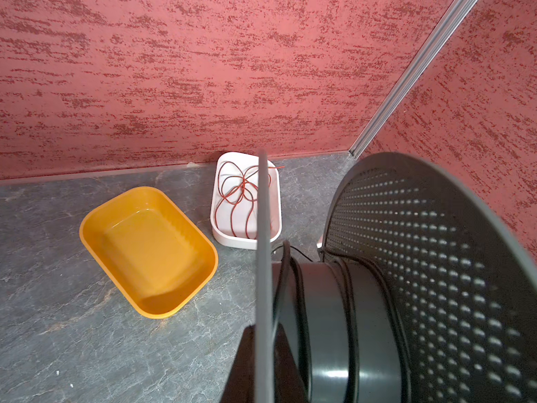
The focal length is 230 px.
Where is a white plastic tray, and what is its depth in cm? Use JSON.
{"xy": [243, 159], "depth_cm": 63.7}
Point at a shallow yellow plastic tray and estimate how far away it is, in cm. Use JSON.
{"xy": [149, 247], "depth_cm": 49.4}
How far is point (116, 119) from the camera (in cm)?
49.2
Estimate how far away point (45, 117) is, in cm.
44.1
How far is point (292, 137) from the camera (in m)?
0.74
